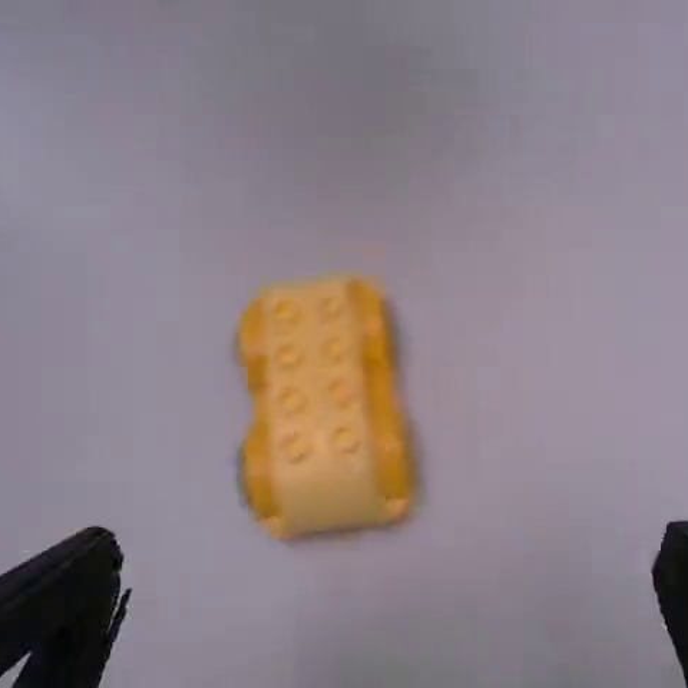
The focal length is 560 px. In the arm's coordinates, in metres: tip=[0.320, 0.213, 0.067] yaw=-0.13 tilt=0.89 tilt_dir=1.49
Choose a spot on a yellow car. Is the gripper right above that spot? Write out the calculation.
Yellow car: pixel (321, 407)
Spot straight below the gripper: (414, 585)
Offset right in the image ≈ -0.027 m
Offset up in the image ≈ 0.052 m
Image right, in the arm's axes = (cos(yaw), sin(yaw)) = (cos(-0.13), sin(-0.13)) = (0.992, -0.130)
Image up, in the arm's axes = (-sin(yaw), cos(yaw)) = (0.130, 0.992)
Move = offset right · image right + offset up · image up = -0.027 · (0.992, -0.130) + 0.052 · (0.130, 0.992) = (-0.020, 0.055) m
Goal = tip + move = (0.320, 0.213) + (-0.020, 0.055) = (0.300, 0.268) m
Length of the move = √((-0.020)² + 0.055²) = 0.059 m
Lined up (within 0.02 m)? 0.059 ≥ 0.02, so no
